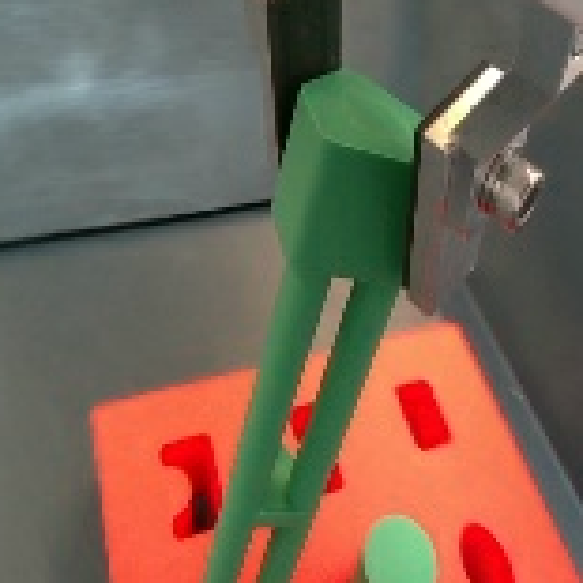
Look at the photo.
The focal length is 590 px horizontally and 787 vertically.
Estimate the real-world distance between the spot at (x=122, y=419) and the spot at (x=24, y=159).
a. 12.0 centimetres
b. 30.7 centimetres
c. 7.5 centimetres
d. 19.2 centimetres
d. 19.2 centimetres
What's the depth to the spot at (x=362, y=577)?
a. 24.0 centimetres
b. 39.0 centimetres
c. 63.2 centimetres
a. 24.0 centimetres
What's the distance from my viewpoint to the spot at (x=122, y=419)?
a. 18.8 centimetres
b. 90.0 centimetres
c. 31.6 centimetres
d. 53.3 centimetres
c. 31.6 centimetres
How far into the scene is the spot at (x=54, y=487), counting from the camera?
a. 16.3 centimetres
b. 34.5 centimetres
b. 34.5 centimetres
Distance of the spot at (x=24, y=159) from the lens?
a. 42.9 centimetres
b. 29.2 centimetres
c. 63.1 centimetres
d. 19.9 centimetres
a. 42.9 centimetres
Which of the spot at (x=103, y=283) and the spot at (x=344, y=95) is at the front, depth-wise?
a. the spot at (x=344, y=95)
b. the spot at (x=103, y=283)
a. the spot at (x=344, y=95)
is the spot at (x=126, y=505) closer than 10 centimetres to the camera
a. Yes
b. No
b. No
Please estimate how far the spot at (x=362, y=577) lies from the spot at (x=54, y=487).
a. 19.6 centimetres
b. 9.9 centimetres
a. 19.6 centimetres
